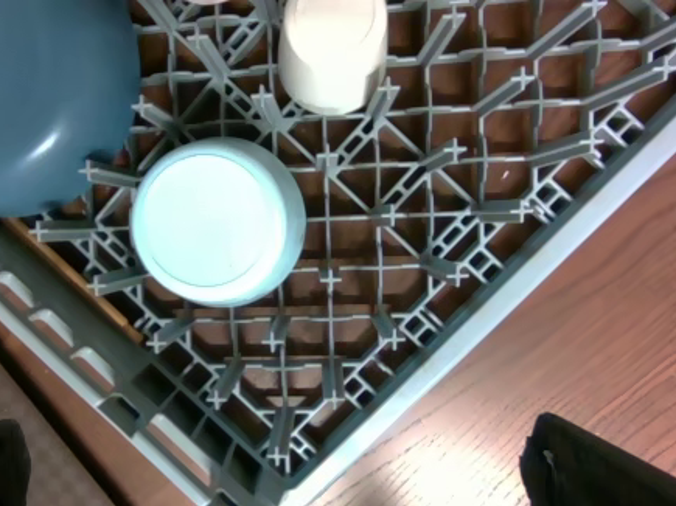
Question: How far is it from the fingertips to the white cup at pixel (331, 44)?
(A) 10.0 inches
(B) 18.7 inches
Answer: A

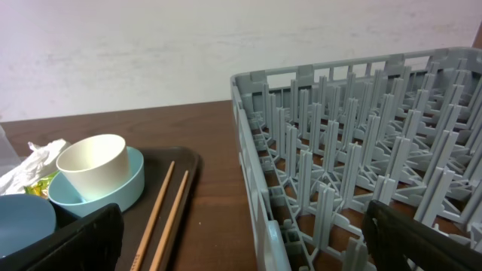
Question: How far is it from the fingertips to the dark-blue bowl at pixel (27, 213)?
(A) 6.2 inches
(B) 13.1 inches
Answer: B

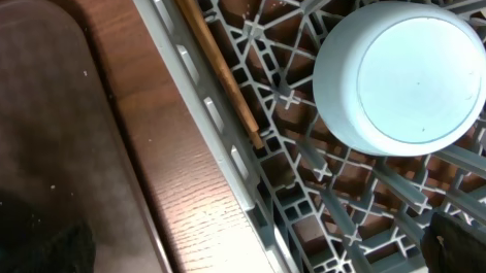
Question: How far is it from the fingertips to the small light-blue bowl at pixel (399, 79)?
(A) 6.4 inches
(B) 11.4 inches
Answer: A

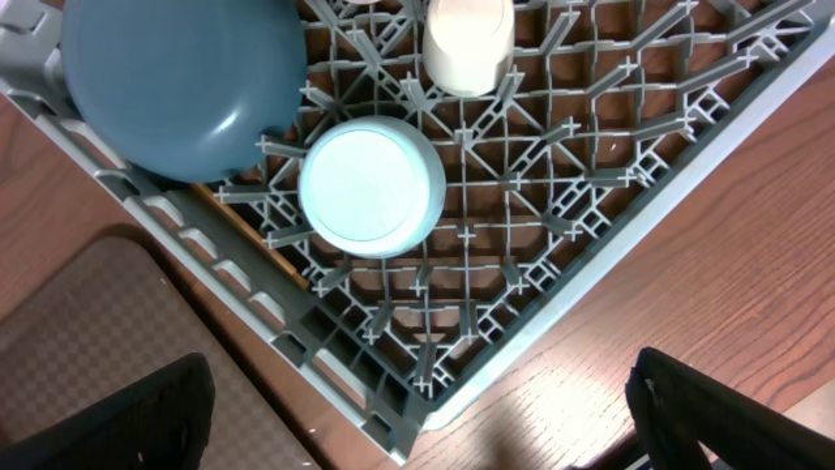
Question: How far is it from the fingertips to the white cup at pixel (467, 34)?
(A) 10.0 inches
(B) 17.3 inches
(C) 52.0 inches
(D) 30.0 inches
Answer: A

